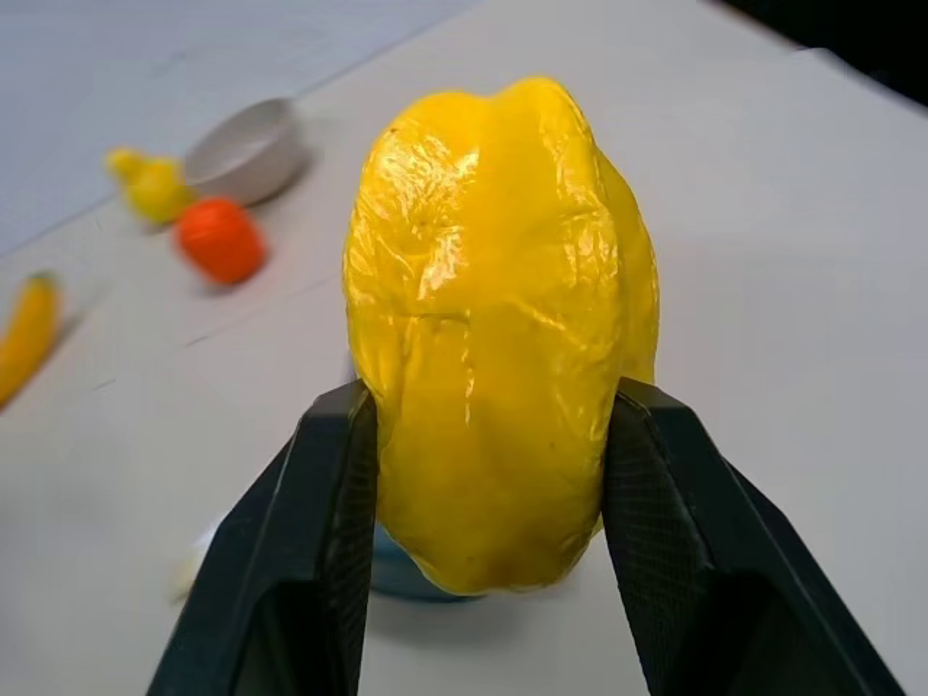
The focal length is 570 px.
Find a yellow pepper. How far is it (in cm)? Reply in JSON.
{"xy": [500, 319], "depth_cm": 8.2}
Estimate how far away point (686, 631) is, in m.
0.062
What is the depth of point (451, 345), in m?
0.083
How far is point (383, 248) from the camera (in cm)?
9.2
